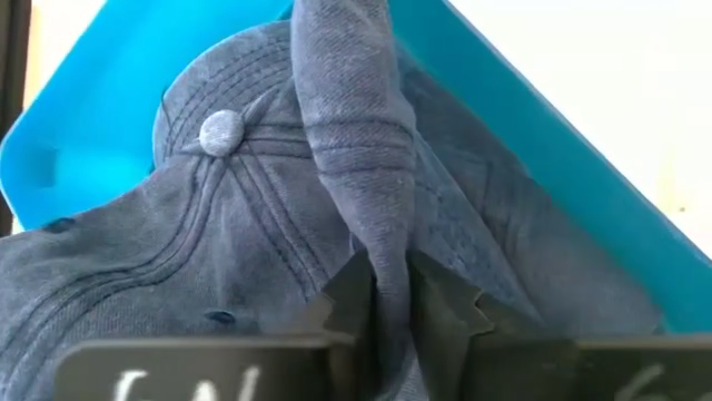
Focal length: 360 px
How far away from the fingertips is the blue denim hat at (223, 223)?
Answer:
roughly 2.3 in
